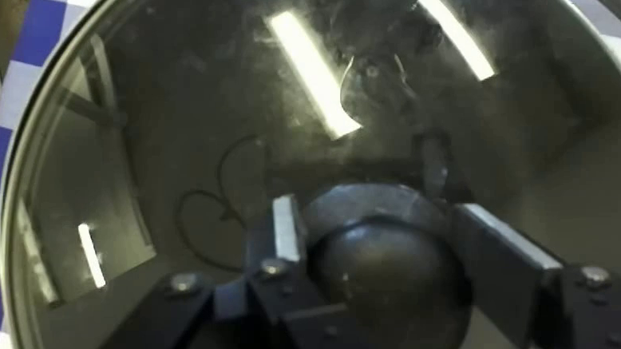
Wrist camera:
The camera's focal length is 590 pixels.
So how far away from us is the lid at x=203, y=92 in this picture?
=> 208 millimetres
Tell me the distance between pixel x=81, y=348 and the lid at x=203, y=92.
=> 100 millimetres
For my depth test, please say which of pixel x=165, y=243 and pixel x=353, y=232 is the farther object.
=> pixel x=165, y=243
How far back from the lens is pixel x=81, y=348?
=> 201 millimetres
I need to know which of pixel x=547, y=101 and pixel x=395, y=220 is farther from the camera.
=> pixel x=547, y=101
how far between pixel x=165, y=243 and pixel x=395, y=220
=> 92 millimetres
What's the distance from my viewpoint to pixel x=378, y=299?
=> 149 millimetres
